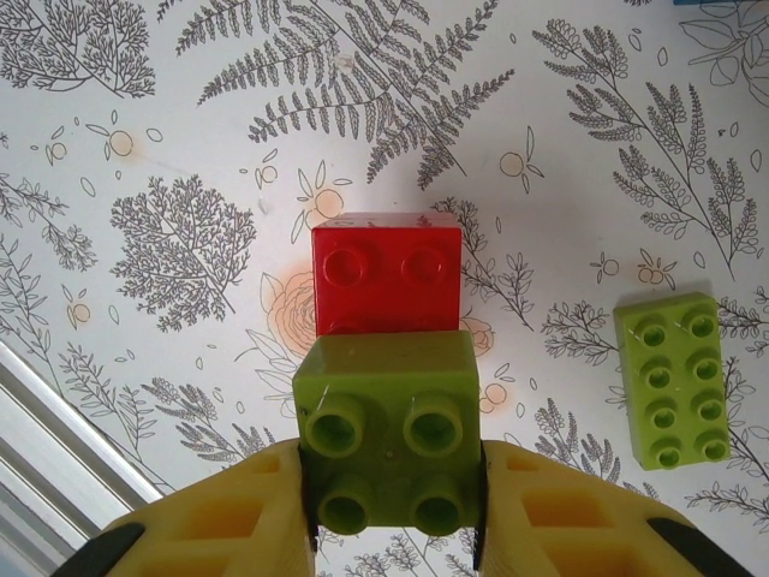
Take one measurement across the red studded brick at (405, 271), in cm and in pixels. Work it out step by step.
Actual size ~ 3.0 cm
Opposite edges: (313, 274), (460, 270)
Size in the image = sqrt((460 - 313)**2 + (274 - 270)**2) = 147 px
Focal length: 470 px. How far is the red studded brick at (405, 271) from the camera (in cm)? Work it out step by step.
Depth = focal length * actual size / size in the image = 470 * 3.0 / 147 = 9.6 cm
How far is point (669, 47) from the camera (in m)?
0.152
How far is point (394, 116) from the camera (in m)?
0.164
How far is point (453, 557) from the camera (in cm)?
20.5
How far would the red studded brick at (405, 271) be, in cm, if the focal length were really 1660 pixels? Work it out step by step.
Depth = focal length * actual size / size in the image = 1660 * 3.0 / 147 = 33.9 cm
